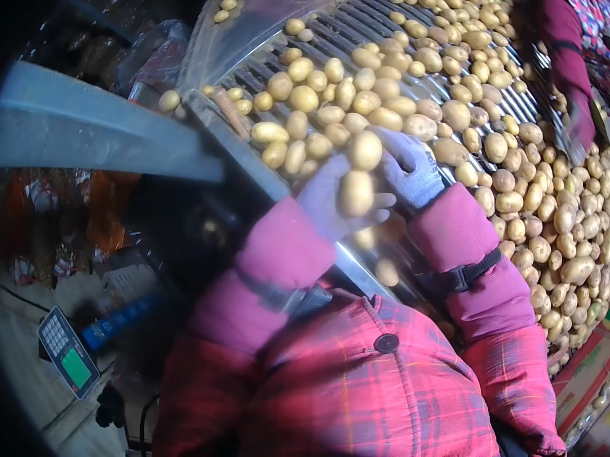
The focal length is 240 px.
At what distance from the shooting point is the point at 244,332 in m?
0.24

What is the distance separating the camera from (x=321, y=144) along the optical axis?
0.32 metres

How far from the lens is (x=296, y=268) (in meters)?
0.25

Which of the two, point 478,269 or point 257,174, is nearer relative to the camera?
point 478,269

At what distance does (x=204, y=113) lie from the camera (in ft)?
1.08

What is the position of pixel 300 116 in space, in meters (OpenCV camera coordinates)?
(-0.010, -0.170, 0.330)

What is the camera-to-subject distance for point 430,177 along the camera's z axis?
0.760ft

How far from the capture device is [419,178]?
234mm

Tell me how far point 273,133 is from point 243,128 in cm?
5.4

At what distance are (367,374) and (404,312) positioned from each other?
0.296 feet

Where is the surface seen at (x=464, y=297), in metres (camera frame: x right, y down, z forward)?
(0.184, 0.083, 0.220)

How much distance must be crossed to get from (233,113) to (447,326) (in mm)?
495

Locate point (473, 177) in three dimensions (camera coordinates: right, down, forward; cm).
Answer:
(27.5, -8.6, 30.7)

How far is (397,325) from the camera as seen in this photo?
0.609ft

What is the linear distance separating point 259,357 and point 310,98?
1.209ft

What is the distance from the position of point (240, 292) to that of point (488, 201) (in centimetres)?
39.3

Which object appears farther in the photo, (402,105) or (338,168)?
(402,105)

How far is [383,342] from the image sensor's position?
0.17 m

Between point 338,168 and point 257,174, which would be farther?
point 257,174

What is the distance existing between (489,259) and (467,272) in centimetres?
3.3

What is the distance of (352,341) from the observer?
18.2 centimetres
